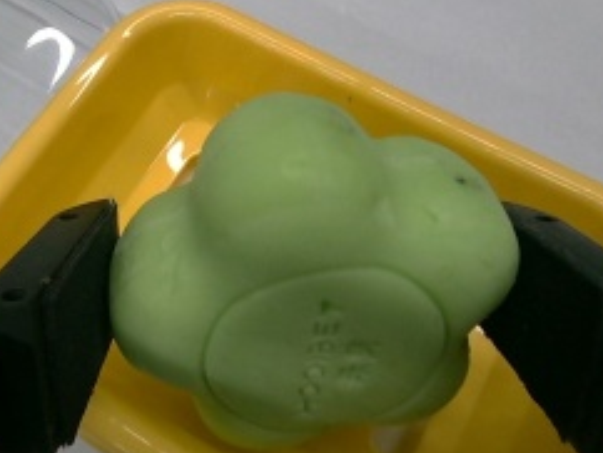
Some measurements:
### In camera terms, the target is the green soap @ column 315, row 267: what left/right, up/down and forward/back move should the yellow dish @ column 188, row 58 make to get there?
2 cm to the right, 5 cm down and 7 cm back.

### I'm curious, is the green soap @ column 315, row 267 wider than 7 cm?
No.

